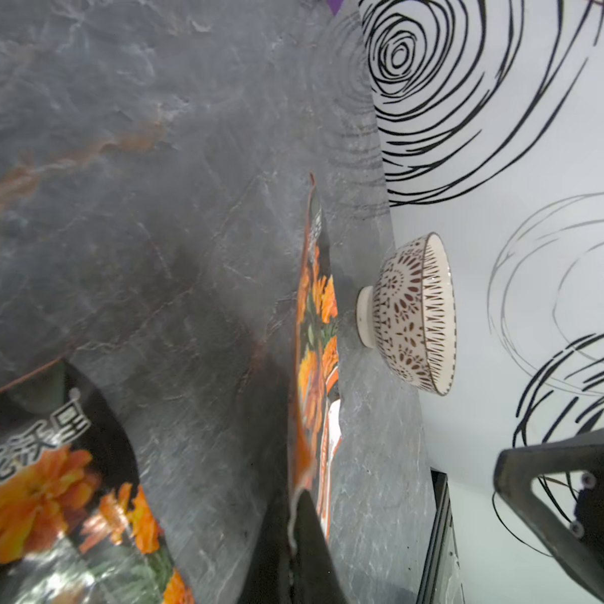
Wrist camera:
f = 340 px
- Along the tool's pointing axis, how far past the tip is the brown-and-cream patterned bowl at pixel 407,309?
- 13.1 cm along the approach axis.
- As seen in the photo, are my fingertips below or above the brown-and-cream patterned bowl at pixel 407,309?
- In the photo, the fingertips are below the brown-and-cream patterned bowl at pixel 407,309.
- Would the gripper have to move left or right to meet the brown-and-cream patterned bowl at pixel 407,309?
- Right, no doubt.
